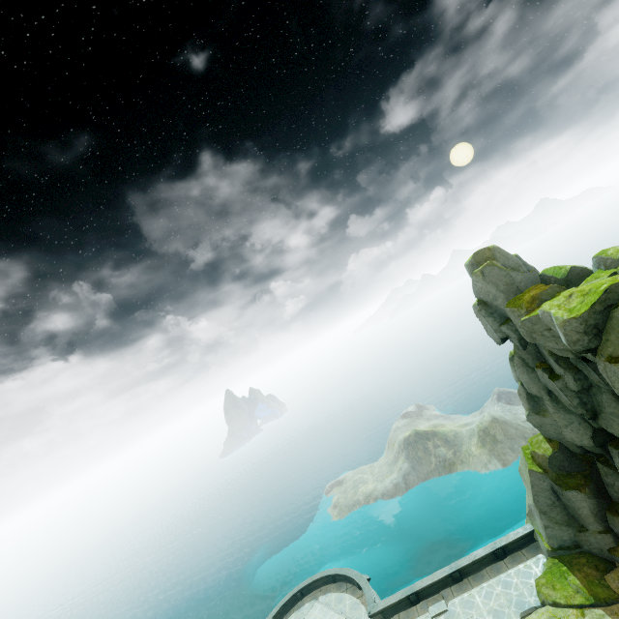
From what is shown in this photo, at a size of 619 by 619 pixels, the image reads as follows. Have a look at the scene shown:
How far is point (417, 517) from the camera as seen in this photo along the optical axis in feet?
171

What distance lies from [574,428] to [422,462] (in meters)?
44.4

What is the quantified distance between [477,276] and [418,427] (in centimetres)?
6171

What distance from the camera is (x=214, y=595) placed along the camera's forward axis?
7306cm

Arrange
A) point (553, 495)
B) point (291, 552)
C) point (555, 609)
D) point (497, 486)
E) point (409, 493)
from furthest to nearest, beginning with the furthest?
point (291, 552) → point (409, 493) → point (497, 486) → point (553, 495) → point (555, 609)

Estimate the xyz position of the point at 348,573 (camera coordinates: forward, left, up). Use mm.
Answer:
(29156, -3690, -24828)

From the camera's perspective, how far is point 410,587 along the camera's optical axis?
953 inches

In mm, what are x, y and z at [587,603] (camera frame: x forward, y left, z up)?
(17406, -15638, -16509)

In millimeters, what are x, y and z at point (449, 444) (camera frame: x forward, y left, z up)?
(57594, -26007, -25107)

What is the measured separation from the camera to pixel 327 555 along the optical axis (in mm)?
54906

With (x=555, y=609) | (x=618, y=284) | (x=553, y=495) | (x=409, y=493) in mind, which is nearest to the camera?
(x=618, y=284)

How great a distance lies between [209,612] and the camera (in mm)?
63594

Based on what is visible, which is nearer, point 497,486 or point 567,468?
point 567,468

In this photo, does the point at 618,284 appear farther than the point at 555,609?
No

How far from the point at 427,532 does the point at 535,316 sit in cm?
4943

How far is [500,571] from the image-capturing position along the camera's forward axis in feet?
73.9

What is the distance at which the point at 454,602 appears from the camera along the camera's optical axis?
22.3 metres

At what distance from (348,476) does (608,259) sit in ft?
230

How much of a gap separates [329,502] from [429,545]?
996 inches

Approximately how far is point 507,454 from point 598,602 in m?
36.7

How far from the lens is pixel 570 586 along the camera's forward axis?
61.0 feet

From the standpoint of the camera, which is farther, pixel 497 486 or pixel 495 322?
pixel 497 486

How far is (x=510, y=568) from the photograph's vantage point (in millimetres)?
22328
